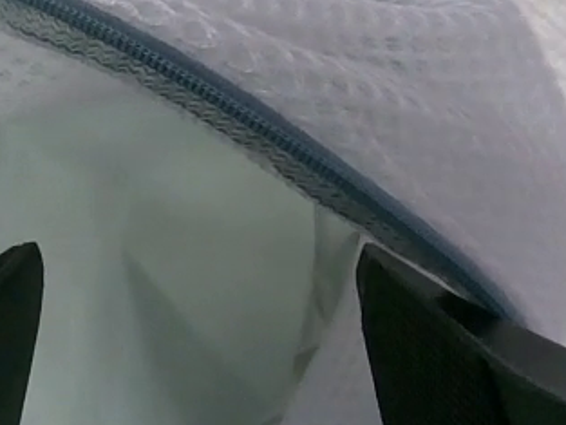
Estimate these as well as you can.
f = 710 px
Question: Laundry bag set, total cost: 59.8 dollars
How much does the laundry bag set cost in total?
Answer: The laundry bag set costs 59.8 dollars in total.

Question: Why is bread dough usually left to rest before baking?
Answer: So the yeast can make it rise.

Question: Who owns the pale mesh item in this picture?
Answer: The photo can't show that.

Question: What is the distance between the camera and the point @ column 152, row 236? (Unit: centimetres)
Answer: 20.9 cm

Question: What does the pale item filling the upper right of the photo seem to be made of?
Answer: It seems to be made of a thin mesh fabric.

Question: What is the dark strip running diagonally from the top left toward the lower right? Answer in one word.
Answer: Zipper

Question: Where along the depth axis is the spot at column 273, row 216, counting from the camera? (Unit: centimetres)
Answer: 20.1 cm

